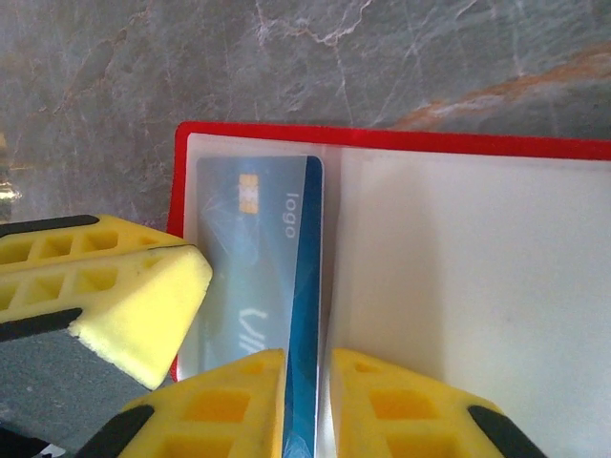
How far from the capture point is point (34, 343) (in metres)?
0.085

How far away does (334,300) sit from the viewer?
3.77 inches

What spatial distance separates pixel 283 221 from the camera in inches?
4.05

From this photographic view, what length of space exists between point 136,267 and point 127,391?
3.4 centimetres

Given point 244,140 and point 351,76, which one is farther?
point 244,140

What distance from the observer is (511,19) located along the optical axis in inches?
2.75

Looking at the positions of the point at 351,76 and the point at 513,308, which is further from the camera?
the point at 351,76

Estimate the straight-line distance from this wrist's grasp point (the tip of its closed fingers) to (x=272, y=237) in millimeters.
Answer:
36

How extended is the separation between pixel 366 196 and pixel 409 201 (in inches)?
0.43

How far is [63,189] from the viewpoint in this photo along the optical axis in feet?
0.730

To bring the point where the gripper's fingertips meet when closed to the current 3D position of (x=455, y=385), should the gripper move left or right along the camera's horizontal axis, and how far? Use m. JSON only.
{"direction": "right", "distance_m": 0.031}

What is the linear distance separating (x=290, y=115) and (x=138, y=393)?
0.090 metres

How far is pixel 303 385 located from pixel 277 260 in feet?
0.113

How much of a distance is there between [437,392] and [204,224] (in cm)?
8.8

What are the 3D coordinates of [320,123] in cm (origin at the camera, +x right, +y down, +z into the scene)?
(0.3, -2.7, 10.0)

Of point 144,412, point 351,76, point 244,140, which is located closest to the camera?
point 144,412

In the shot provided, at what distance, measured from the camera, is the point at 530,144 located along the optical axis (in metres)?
0.069

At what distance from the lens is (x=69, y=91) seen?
0.658 feet

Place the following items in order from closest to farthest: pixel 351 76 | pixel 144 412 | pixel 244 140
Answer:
pixel 144 412, pixel 351 76, pixel 244 140

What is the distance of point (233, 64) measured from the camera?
0.388 ft

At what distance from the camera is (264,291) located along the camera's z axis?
109mm

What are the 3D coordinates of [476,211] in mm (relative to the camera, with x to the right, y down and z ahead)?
(34, -3, 75)

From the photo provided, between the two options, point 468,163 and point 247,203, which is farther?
point 247,203

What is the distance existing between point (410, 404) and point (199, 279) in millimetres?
72

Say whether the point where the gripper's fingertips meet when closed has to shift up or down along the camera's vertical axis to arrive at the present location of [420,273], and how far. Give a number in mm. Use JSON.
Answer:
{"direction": "up", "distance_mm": 25}

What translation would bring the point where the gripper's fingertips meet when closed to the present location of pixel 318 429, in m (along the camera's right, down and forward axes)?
(0.002, 0.020, 0.007)

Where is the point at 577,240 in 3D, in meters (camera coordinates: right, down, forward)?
(0.048, 0.003, 0.066)
